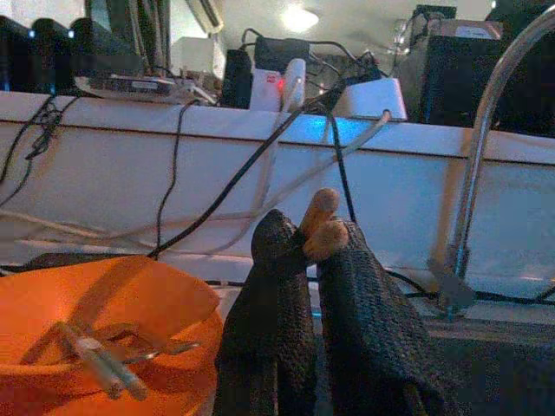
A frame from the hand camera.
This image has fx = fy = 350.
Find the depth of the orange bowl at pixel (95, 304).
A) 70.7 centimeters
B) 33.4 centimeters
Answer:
B
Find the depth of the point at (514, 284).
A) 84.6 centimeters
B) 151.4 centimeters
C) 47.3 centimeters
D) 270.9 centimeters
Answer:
C
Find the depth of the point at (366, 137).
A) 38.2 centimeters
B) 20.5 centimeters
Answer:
A
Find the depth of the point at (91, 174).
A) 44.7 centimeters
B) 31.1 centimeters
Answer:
A
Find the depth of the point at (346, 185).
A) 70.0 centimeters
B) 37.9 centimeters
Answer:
B
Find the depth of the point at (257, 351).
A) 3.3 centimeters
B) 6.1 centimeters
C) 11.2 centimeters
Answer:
B
